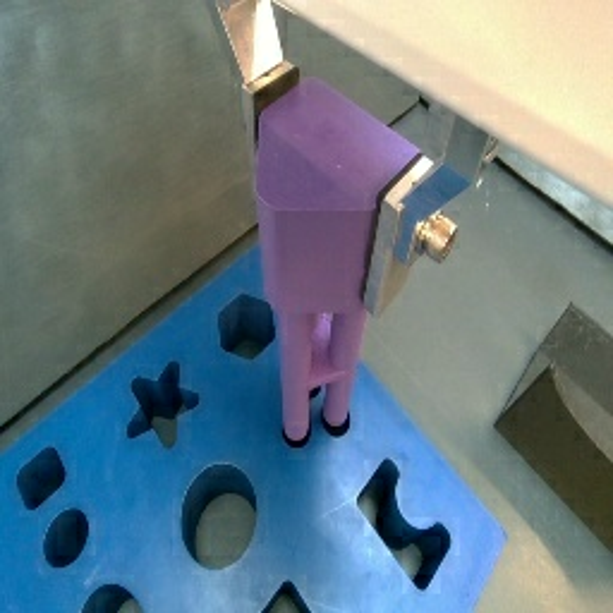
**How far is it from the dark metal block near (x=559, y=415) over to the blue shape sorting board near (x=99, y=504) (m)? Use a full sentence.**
The distance from the dark metal block near (x=559, y=415) to the blue shape sorting board near (x=99, y=504) is 0.295 meters.

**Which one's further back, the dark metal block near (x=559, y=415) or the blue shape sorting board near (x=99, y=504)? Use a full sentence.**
Between the dark metal block near (x=559, y=415) and the blue shape sorting board near (x=99, y=504), the object deeper in the scene is the dark metal block.

